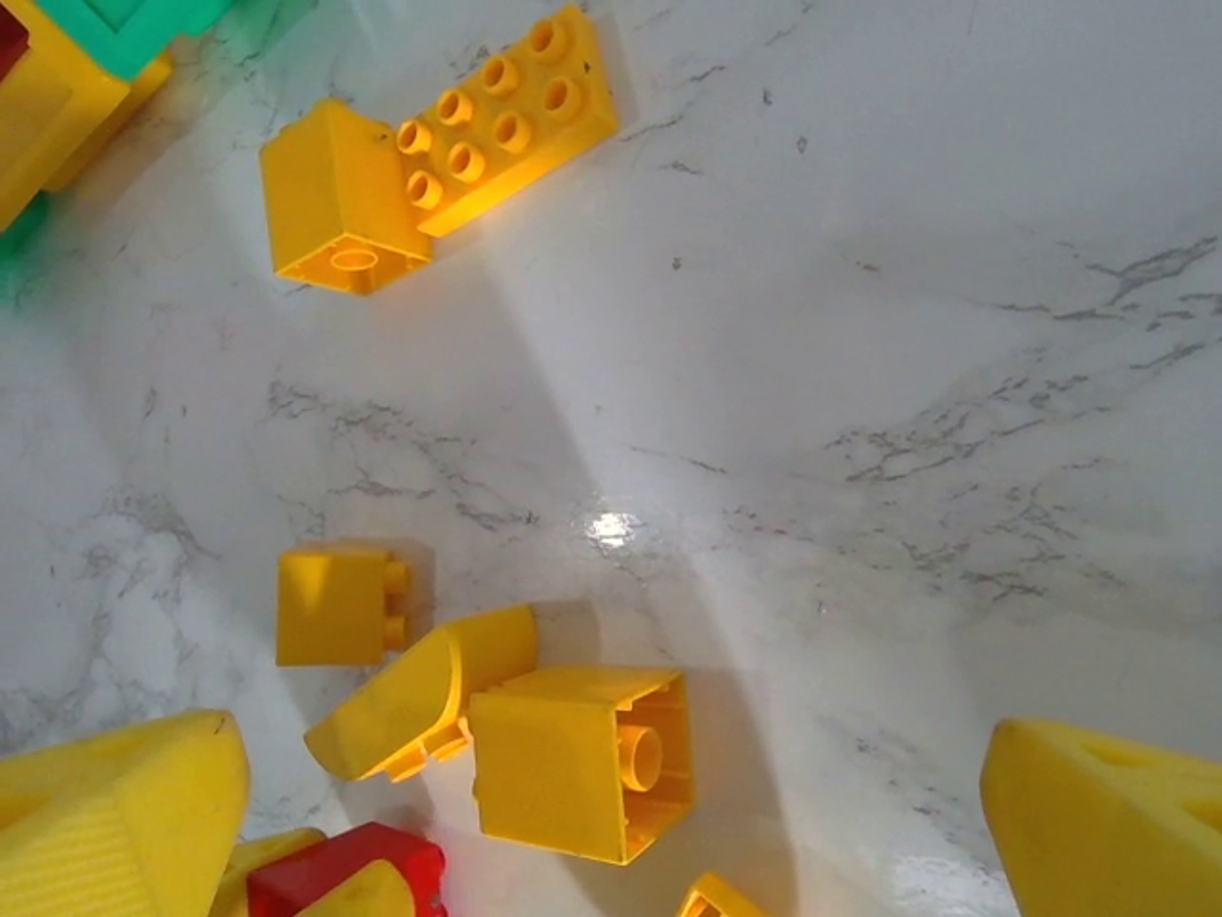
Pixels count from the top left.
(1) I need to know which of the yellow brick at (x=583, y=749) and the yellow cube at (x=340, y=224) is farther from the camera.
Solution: The yellow cube is the more distant one.
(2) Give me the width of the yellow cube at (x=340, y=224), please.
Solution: About 4.0 centimeters.
